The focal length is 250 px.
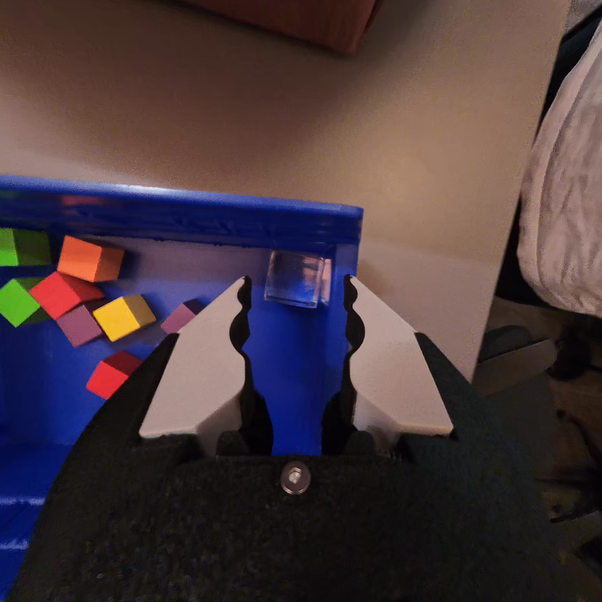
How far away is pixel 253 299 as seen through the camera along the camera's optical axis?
0.212 metres

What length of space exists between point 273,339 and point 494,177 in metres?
0.227

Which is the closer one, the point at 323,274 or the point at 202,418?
the point at 202,418

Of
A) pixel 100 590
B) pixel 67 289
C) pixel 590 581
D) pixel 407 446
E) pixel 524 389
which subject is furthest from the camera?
pixel 590 581

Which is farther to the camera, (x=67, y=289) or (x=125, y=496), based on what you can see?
(x=67, y=289)

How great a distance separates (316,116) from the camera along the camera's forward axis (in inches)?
7.71

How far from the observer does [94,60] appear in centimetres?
18.4

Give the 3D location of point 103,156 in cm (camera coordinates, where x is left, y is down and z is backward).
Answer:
(15.1, -11.1, -19.4)

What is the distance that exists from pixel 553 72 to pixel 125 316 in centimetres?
46.4

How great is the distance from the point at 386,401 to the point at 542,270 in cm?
39.7

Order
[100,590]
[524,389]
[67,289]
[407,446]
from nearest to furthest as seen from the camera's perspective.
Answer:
[100,590] → [407,446] → [67,289] → [524,389]

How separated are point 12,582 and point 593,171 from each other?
58.0 centimetres

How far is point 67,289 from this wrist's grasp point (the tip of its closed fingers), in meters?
0.168

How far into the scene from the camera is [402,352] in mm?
84

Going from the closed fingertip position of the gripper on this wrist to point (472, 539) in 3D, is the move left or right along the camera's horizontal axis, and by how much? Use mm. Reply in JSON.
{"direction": "right", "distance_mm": 29}

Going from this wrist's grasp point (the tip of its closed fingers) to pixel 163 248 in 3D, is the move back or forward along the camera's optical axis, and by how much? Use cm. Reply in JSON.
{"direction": "forward", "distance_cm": 5.2}

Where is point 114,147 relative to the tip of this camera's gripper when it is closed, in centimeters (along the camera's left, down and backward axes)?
(14.3, -10.3, -4.1)

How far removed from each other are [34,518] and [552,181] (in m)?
0.585

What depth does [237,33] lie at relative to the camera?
185mm

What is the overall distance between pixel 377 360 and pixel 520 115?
10.01 inches

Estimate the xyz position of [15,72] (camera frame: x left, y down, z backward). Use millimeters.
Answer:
(207, -166, -183)

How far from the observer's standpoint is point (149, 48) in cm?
18.5

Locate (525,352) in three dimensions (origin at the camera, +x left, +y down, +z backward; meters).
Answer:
(-0.541, 0.124, -0.609)

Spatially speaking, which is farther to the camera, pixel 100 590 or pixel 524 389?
pixel 524 389

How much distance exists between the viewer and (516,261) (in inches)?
14.25

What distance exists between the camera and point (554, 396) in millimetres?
1391

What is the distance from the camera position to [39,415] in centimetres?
21.8
